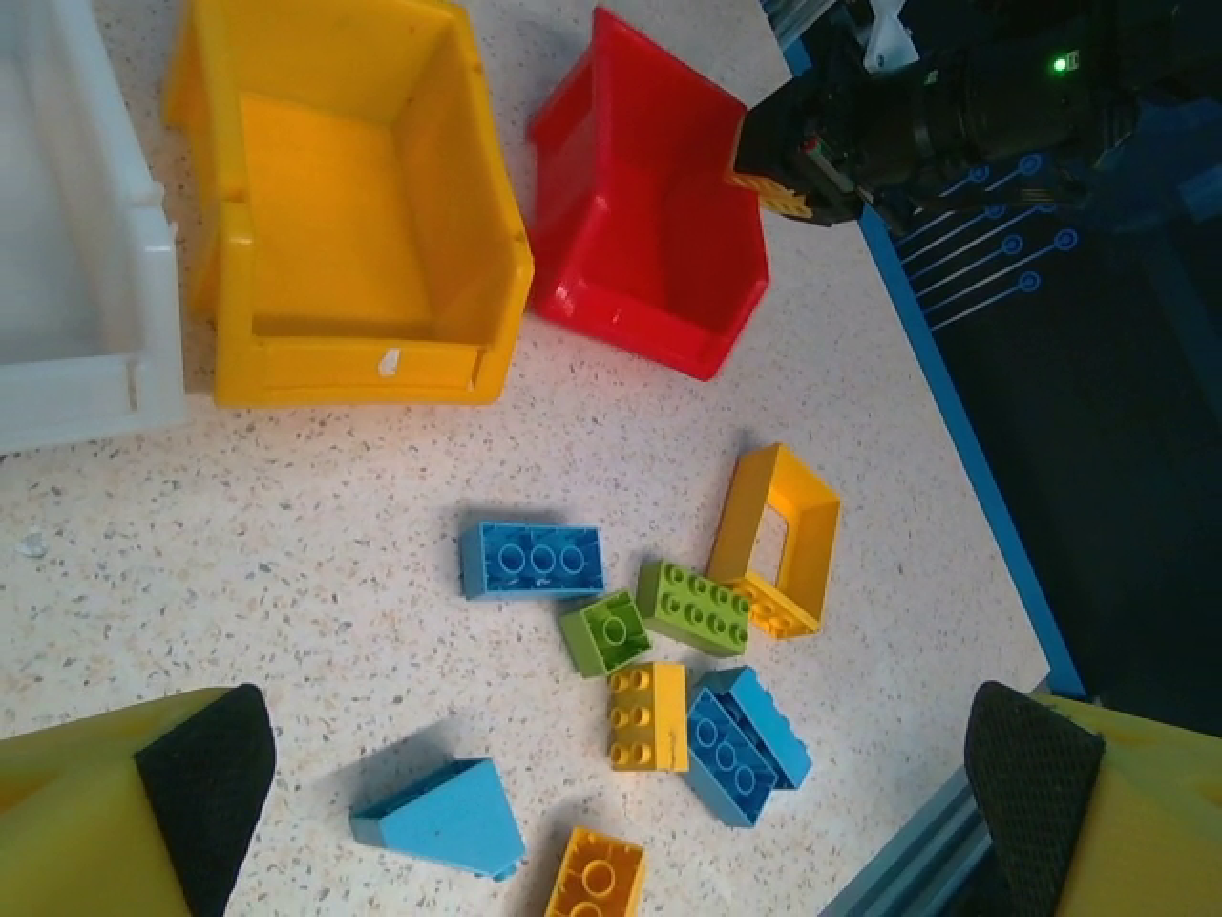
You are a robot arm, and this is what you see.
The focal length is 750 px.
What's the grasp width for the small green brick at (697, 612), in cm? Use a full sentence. A grasp on the small green brick at (697, 612) requires a jaw opening of about 3.5 cm.
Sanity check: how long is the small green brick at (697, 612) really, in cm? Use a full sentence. The longest visible dimension of the small green brick at (697, 612) is 6.6 cm.
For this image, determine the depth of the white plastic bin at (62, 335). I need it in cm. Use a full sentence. The white plastic bin at (62, 335) sits 27.0 cm from the camera.
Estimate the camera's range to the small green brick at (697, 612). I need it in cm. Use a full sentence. Measured from the camera, the small green brick at (697, 612) is 38.3 cm away.
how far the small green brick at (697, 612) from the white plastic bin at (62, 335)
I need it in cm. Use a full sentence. The small green brick at (697, 612) and the white plastic bin at (62, 335) are 29.8 cm apart.
